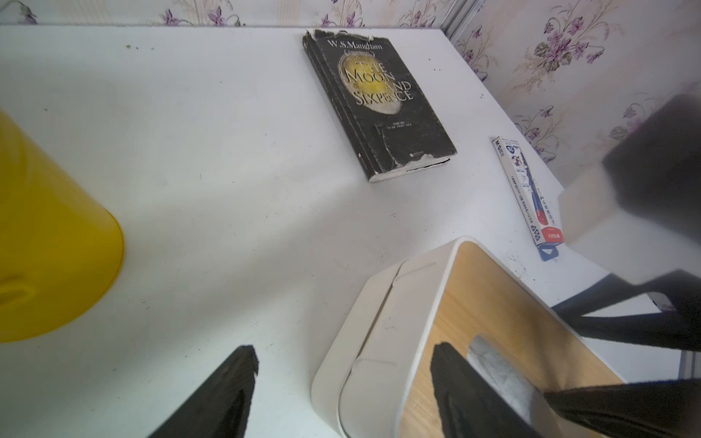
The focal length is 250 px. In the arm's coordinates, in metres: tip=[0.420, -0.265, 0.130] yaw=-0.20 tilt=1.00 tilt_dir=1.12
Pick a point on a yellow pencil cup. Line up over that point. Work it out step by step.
Yellow pencil cup: at (62, 241)
Where the gripper would land: (291, 354)
Error right in the picture ≈ -0.128 m
Error up in the picture ≈ 0.046 m
Picture right, in the arm's axes = (cos(yaw), sin(yaw)) = (cos(-0.20), sin(-0.20)) = (0.980, -0.199)
Picture up, in the arm's axes = (-sin(yaw), cos(yaw)) = (0.199, 0.980)
Move = error right · picture right + error up · picture up = -0.128 · (0.980, -0.199) + 0.046 · (0.199, 0.980) = (-0.116, 0.071) m
Target = tip + move = (0.420, -0.265) + (-0.116, 0.071) = (0.304, -0.194) m
Length of the move = √((-0.116)² + 0.071²) = 0.136 m
Lined up before moving (within 0.02 m)? 0.136 ≥ 0.02, so no
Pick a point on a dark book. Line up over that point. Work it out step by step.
Dark book: at (400, 140)
Where the gripper would land: (291, 354)
Error right in the picture ≈ 0.112 m
Error up in the picture ≈ 0.227 m
Picture right, in the arm's axes = (cos(yaw), sin(yaw)) = (cos(-0.20), sin(-0.20)) = (0.980, -0.199)
Picture up, in the arm's axes = (-sin(yaw), cos(yaw)) = (0.199, 0.980)
Move = error right · picture right + error up · picture up = 0.112 · (0.980, -0.199) + 0.227 · (0.199, 0.980) = (0.155, 0.200) m
Target = tip + move = (0.420, -0.265) + (0.155, 0.200) = (0.575, -0.065) m
Length of the move = √(0.155² + 0.200²) = 0.253 m
Lined up before moving (within 0.02 m)? 0.253 ≥ 0.02, so no
